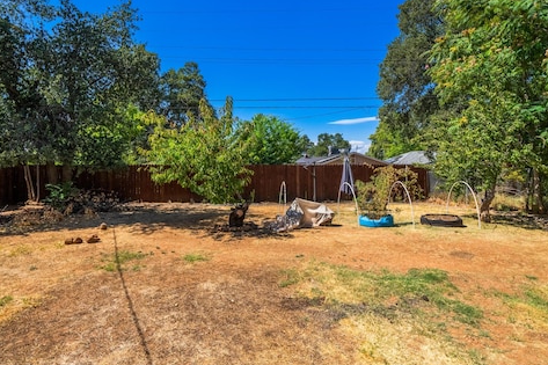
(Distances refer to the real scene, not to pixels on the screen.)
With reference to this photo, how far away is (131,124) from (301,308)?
15.9 metres

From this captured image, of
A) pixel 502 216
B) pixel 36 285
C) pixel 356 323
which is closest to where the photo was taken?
pixel 356 323

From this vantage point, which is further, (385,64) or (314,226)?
(385,64)

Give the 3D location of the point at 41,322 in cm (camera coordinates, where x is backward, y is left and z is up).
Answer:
(-327, 221, -133)

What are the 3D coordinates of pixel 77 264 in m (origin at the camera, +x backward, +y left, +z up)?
(-5.24, 3.00, -1.25)

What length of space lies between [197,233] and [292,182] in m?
7.32

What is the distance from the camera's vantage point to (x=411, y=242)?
7.07 metres

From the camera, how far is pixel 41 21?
9674mm

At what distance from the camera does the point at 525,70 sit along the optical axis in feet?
28.0

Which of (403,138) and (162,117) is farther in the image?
(403,138)

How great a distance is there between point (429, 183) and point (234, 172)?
37.7 feet

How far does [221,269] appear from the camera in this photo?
508 centimetres

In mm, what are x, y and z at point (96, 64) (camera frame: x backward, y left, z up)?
(-9714, 5056, 3361)

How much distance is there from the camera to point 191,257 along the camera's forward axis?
18.8ft

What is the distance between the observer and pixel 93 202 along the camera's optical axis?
11.9m

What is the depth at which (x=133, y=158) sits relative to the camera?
16.8 metres

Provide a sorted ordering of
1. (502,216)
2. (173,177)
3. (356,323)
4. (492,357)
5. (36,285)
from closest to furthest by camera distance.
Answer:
1. (492,357)
2. (356,323)
3. (36,285)
4. (173,177)
5. (502,216)

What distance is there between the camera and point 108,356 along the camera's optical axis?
8.84 feet

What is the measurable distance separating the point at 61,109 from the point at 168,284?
752cm

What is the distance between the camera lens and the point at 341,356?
275 centimetres

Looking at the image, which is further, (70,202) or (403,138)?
(403,138)

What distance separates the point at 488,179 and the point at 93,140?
10940 millimetres

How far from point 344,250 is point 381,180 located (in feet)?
13.0
